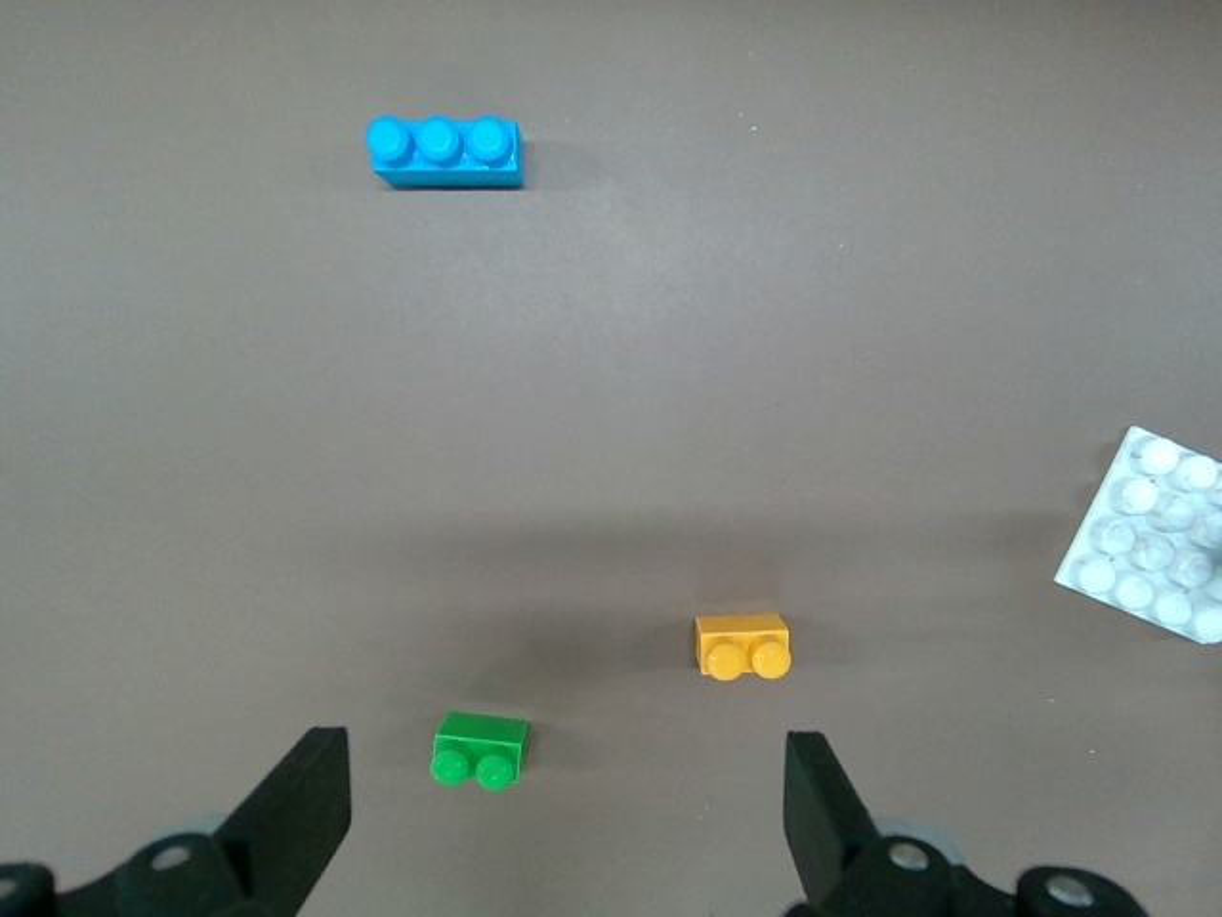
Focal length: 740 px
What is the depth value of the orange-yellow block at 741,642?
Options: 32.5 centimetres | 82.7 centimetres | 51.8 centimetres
51.8 centimetres
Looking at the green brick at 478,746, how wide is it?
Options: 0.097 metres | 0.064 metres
0.064 metres
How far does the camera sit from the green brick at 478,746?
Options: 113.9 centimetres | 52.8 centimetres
52.8 centimetres
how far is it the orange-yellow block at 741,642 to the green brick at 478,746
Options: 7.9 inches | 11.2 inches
7.9 inches
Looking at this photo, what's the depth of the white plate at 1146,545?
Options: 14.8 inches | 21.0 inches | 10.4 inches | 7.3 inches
21.0 inches
